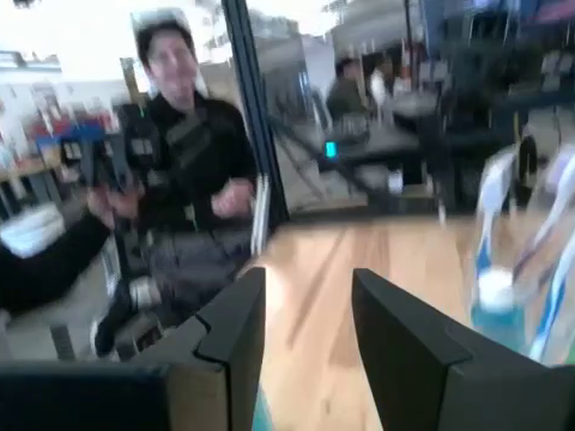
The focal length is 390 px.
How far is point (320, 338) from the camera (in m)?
0.416
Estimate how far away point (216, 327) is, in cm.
7.0
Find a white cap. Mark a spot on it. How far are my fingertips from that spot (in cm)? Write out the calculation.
Where the fingertips would meet: pixel (310, 282), depth ≈ 10.9 cm
White cap: pixel (496, 279), depth ≈ 28.4 cm
Forward = object depth - fingertip depth = 28.4 - 10.9 = 17.5 cm
Right of the fingertips ≈ 15.4 cm
Down from the fingertips ≈ 2.8 cm
Total distance = √(forward² + right² + down²) = √(17.5² + 15.4² + 2.8²) = 23.5 cm
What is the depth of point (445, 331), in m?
0.068
